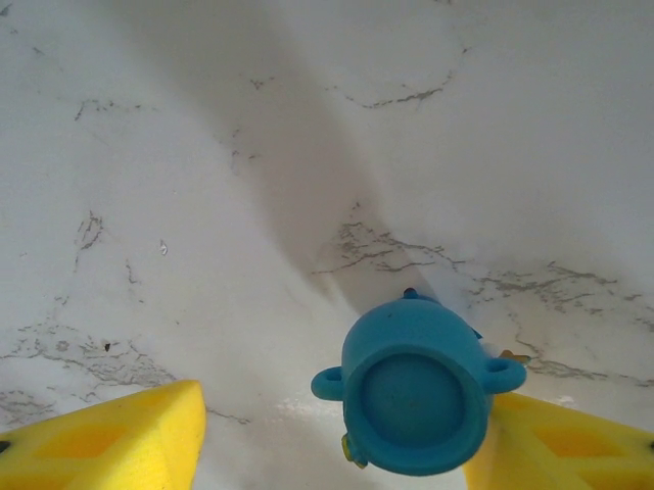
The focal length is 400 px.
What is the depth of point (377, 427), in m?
0.069
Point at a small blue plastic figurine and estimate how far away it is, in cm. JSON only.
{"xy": [416, 382], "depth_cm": 6.7}
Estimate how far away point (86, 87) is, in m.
0.120
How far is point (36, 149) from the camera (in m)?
0.128
